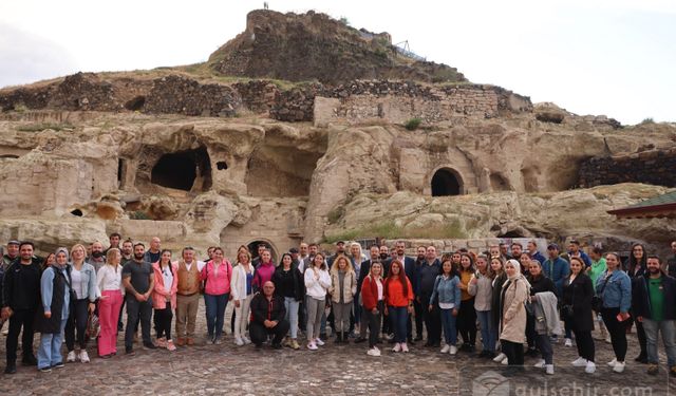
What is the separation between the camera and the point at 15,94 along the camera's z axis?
2841 cm

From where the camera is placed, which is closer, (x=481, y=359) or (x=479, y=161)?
(x=481, y=359)

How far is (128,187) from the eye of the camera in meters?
17.9

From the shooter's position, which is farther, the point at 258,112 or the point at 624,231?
the point at 258,112

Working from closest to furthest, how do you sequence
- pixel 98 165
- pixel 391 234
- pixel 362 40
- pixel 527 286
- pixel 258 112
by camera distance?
pixel 527 286 → pixel 391 234 → pixel 98 165 → pixel 258 112 → pixel 362 40

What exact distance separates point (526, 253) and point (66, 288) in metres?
5.99

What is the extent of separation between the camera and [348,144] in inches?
692

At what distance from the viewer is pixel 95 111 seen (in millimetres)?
25422

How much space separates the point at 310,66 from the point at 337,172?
17.9 m

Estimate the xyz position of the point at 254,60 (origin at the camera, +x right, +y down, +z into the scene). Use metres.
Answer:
(-5.53, -9.04, 32.84)

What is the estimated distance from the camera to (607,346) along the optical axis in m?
7.44

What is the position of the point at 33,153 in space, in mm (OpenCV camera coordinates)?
(-9434, -1373, 15445)

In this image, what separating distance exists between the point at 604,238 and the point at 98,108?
23987 mm

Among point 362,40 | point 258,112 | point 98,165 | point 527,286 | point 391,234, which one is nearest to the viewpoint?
point 527,286

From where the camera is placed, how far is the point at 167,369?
20.5 feet

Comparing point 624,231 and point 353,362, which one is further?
point 624,231

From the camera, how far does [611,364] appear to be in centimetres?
623

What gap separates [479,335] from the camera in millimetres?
8336

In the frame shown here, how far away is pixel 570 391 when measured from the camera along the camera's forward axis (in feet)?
17.7

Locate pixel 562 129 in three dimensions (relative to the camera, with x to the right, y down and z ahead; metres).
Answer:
(9.42, -2.88, 20.94)

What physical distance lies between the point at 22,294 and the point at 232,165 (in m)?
12.6

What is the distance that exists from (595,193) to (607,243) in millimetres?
2382

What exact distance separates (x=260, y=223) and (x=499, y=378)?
13.0 m
